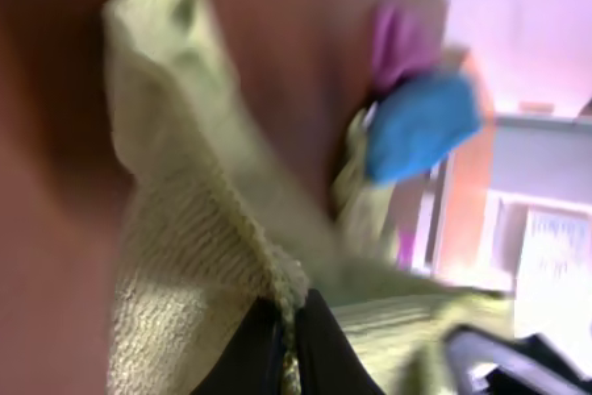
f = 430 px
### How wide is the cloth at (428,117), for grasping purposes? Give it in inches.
3.9 in

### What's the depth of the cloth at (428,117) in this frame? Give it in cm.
50.7 cm

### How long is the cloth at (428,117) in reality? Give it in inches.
6.2 in

